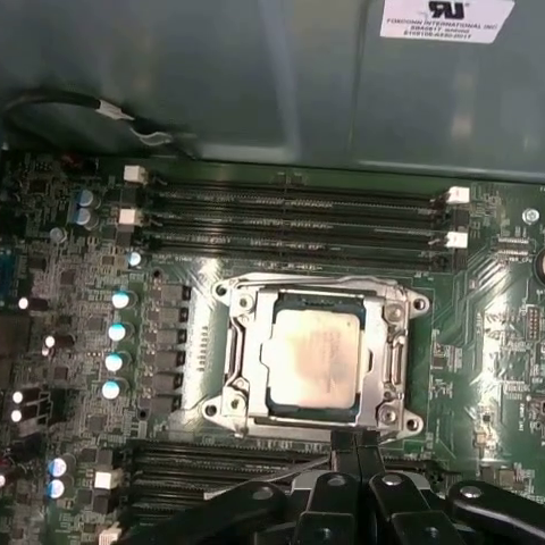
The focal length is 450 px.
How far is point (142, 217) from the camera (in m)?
0.203
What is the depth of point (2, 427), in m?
0.208
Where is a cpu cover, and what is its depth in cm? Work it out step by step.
Location: (397, 361)
Edges: (227, 352), (406, 362)
Size in pixels = sqrt((406 - 227)^2 + (362 - 352)^2) = 179 px
Real size: about 8.2 cm
Depth = focal length * real size / size in pixels = 450 * 8.2 / 179 = 20.6 cm
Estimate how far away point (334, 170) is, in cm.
21.9
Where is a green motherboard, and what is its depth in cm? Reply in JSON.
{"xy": [512, 342], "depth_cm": 21.3}
